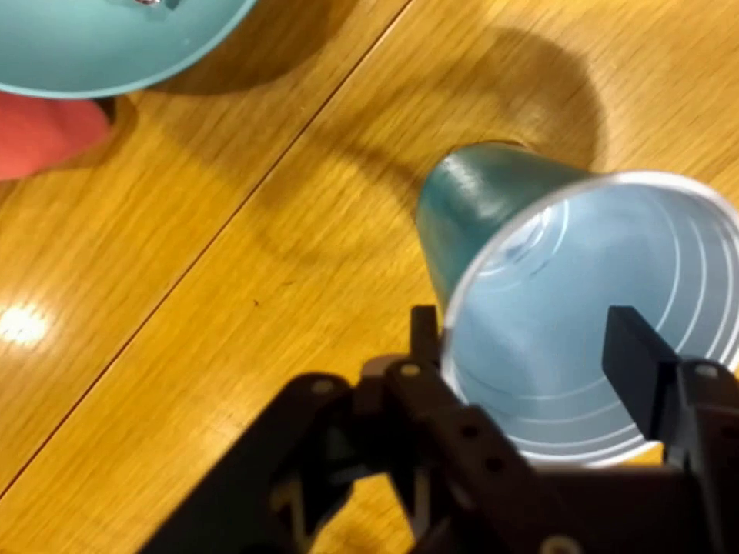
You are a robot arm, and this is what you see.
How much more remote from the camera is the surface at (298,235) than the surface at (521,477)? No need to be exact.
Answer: roughly 19 centimetres
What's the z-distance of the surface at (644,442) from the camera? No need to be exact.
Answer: roughly 17 centimetres
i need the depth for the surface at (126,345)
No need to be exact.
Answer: roughly 31 centimetres
